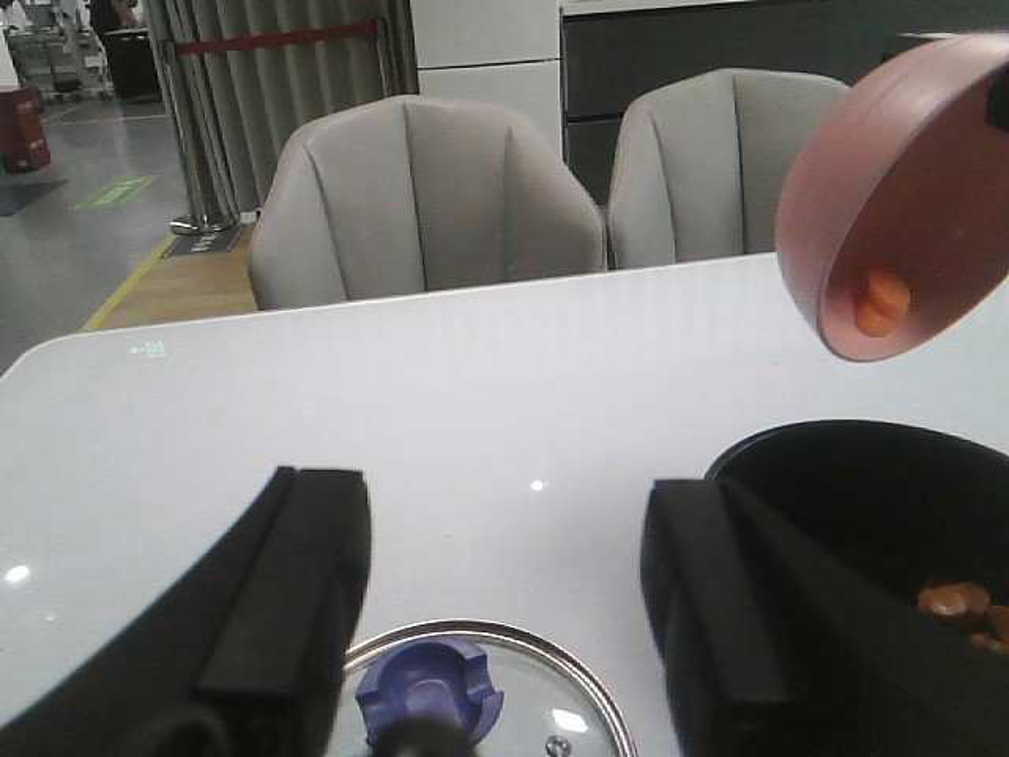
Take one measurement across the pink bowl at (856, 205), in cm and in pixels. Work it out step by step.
Actual span ≈ 12.6 cm
Edge pixels: (892, 59), (892, 354)
Span in the image = 354 − 59 = 295 px
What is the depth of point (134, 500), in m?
0.549
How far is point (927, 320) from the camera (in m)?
0.348
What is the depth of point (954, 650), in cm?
6.9
